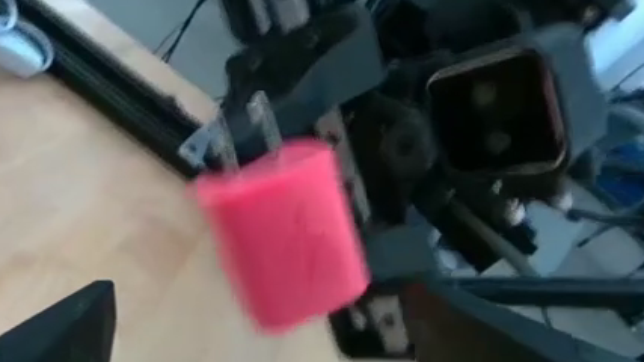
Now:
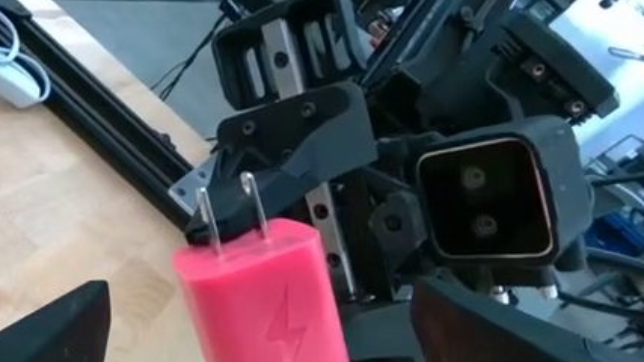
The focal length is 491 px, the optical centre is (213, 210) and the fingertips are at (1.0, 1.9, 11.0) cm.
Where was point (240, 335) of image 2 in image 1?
[260, 247]
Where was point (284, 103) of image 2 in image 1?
[288, 35]
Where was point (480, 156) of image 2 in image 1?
[490, 72]
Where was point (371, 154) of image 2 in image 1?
[380, 76]
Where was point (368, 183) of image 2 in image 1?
[379, 108]
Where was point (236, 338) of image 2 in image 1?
[256, 250]
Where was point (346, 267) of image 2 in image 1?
[360, 192]
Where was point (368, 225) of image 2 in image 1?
[380, 151]
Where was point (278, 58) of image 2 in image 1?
out of view
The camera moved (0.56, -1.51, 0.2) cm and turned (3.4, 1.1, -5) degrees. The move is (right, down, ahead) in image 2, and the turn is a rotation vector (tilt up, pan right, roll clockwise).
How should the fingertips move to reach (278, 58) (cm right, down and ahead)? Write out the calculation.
Same point in image 1: out of view, so can't triangulate
Estimated depth: about 19.0 cm
Right of the camera = (x - centre x) * depth / focal length = (278 - 213) * 19.0 / 491 = 2.5 cm
Down from the camera = (y - centre y) * depth / focal length = (58 - 210) * 19.0 / 491 = -5.9 cm
Offset = (right, down, depth) - fingertips = (2.5, -5.9, 19.0) - (1.0, 1.9, 11.0) = (1.5, -7.8, 8.0) cm
Between the fingers? no
